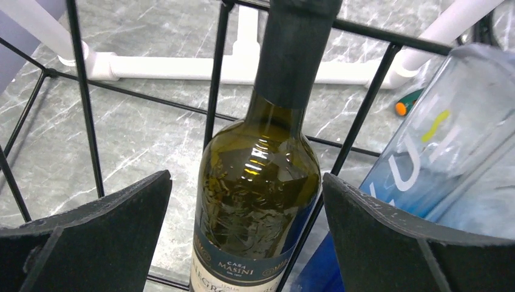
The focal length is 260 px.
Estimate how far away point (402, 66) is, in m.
0.29
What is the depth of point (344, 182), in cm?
12.6
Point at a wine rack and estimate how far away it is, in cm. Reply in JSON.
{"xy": [399, 41], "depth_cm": 12.0}
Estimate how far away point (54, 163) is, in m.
0.31
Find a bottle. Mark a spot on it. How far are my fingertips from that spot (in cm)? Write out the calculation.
Where the fingertips would meet: pixel (246, 178), depth ≈ 14.9 cm
Bottle: pixel (260, 170), depth ≈ 13.5 cm
Ahead = object depth - fingertip depth = 13.5 - 14.9 = -1.4 cm
Right of the fingertips ≈ 0.8 cm
Down from the fingertips ≈ -0.6 cm
Straight-line distance = √(ahead² + right² + down²) = √((-1.4)² + 0.8² + (-0.6)²) = 1.7 cm
